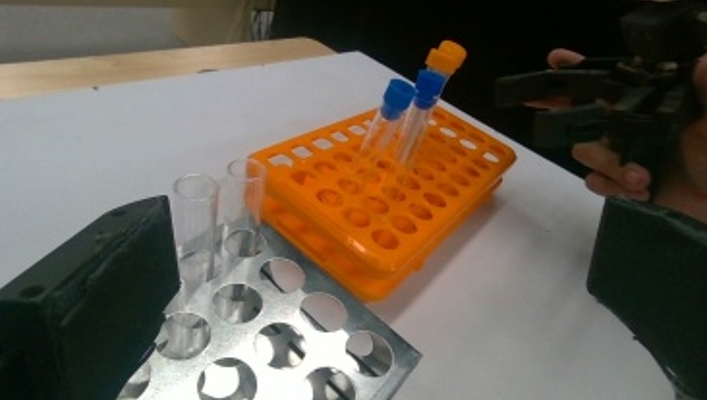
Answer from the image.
d(the metal rack at (315,356), the surface at (524,76)): 29.9 centimeters.
viewer distance to the metal rack at (315,356): 14.8 centimeters.
depth reading for the surface at (254,290): 16.3 centimeters.
the surface at (524,76) depth (from camera): 35.1 centimeters.
farther one between the surface at (451,286) and the surface at (12,47): The surface at (12,47).
